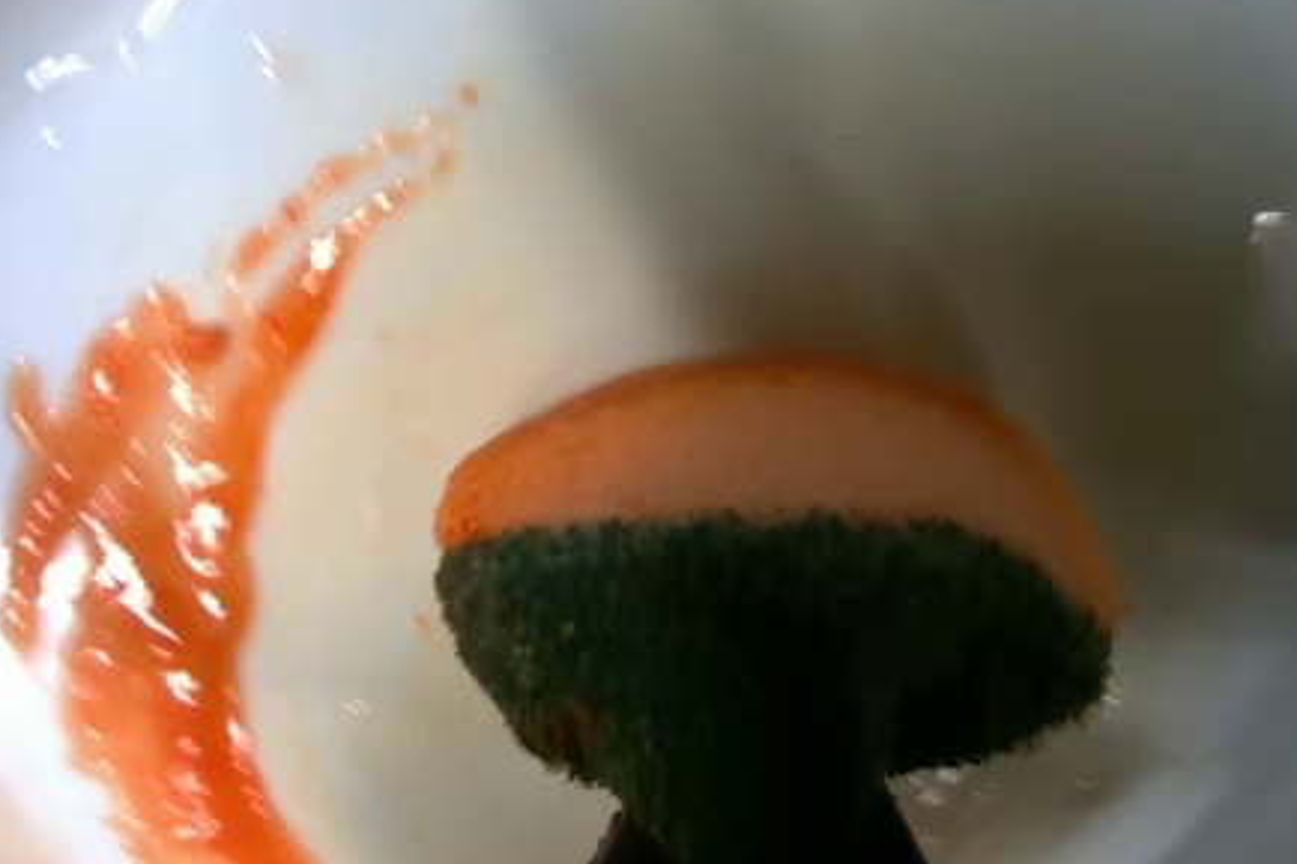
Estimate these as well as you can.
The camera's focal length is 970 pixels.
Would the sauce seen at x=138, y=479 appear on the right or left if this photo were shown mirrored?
right
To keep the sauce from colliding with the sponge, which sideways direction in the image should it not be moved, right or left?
right
